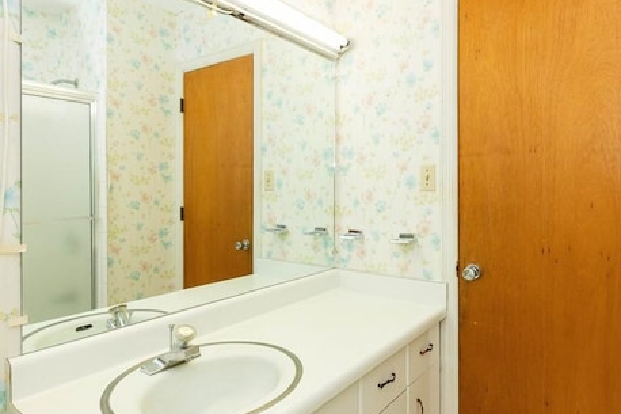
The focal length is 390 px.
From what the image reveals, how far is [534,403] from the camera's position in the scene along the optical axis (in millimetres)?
1393

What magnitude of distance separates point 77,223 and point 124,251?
0.16 m

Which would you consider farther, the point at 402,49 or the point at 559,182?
the point at 402,49

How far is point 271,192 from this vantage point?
170 cm

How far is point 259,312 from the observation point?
1548 millimetres

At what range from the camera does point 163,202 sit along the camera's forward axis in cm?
133

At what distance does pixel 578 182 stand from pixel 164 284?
4.71 ft

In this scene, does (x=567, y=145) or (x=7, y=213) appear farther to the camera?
(x=567, y=145)

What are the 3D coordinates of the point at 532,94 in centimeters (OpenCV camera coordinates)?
(82, -42, 134)

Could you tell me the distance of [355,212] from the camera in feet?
6.12

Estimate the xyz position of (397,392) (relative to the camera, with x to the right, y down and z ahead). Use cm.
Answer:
(30, 62, 132)

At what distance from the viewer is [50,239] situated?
108cm

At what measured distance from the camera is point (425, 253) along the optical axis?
5.37 ft

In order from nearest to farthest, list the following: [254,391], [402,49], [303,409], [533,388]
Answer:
[303,409] → [254,391] → [533,388] → [402,49]

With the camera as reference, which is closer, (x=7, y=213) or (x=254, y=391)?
(x=7, y=213)

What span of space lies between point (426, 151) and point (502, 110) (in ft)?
1.10

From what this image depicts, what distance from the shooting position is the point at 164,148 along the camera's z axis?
132 cm

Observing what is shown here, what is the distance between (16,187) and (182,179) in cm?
46

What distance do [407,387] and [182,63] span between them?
1.37 metres

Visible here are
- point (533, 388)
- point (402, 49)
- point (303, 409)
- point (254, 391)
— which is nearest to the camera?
point (303, 409)

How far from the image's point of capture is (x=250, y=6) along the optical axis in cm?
146

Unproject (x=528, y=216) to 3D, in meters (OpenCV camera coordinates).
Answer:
(0.81, 0.03, 1.38)

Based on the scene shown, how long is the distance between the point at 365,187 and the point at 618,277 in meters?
1.03
